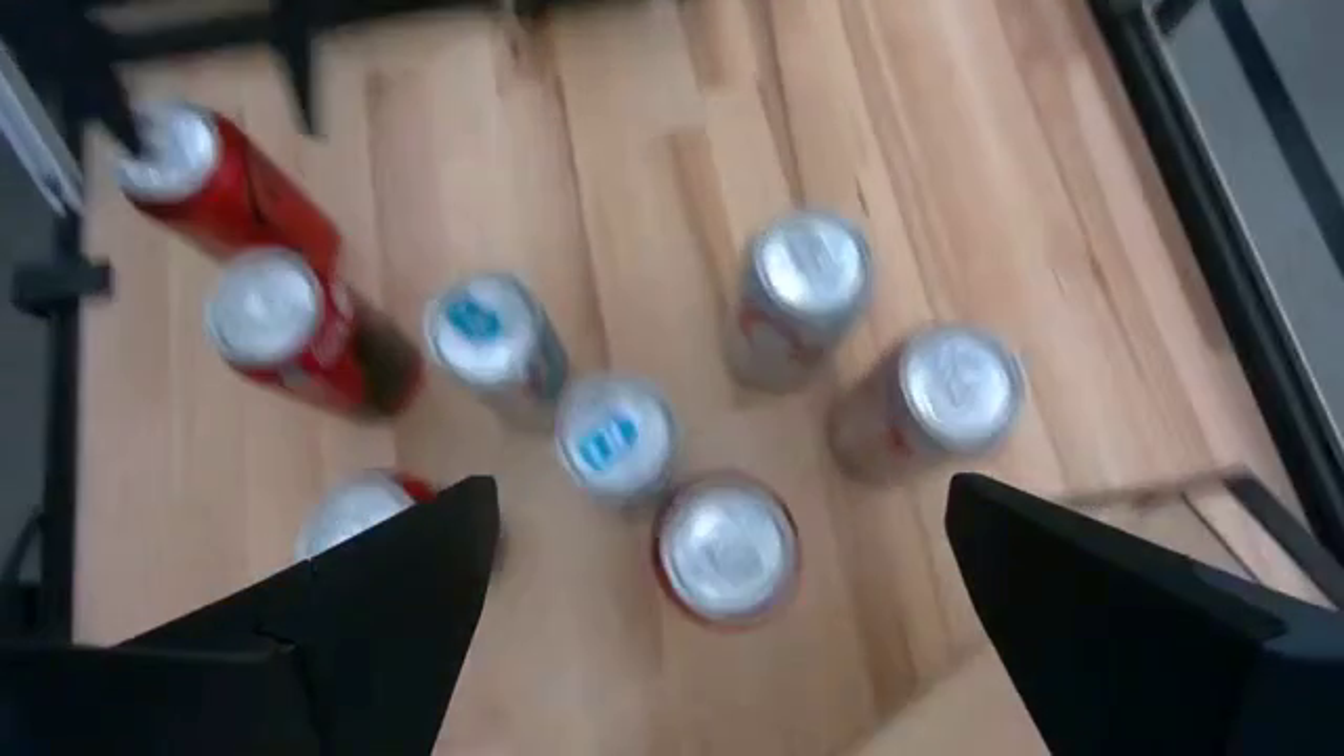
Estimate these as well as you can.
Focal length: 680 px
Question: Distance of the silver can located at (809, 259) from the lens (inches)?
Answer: 12.3 in

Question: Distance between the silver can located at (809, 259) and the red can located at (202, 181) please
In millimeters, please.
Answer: 296 mm

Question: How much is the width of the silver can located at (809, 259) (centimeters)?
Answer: 5.5 cm

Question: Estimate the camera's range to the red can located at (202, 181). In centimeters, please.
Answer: 33.1 cm

